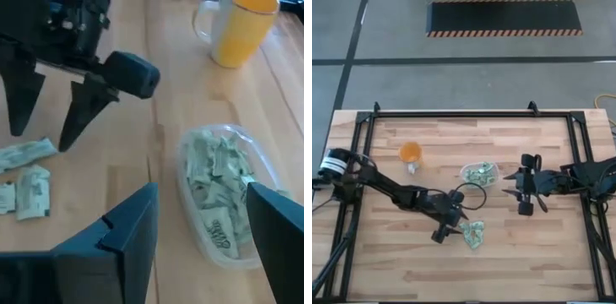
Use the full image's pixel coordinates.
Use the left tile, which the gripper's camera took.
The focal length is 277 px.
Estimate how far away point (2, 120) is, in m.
0.297
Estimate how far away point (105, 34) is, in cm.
42.4
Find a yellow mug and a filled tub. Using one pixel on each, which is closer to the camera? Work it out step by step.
Yellow mug: pixel (243, 30), depth ≈ 37.7 cm
Filled tub: pixel (219, 198), depth ≈ 25.2 cm
Comparison: 25.2 < 37.7
Closer: filled tub
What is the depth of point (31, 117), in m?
0.307
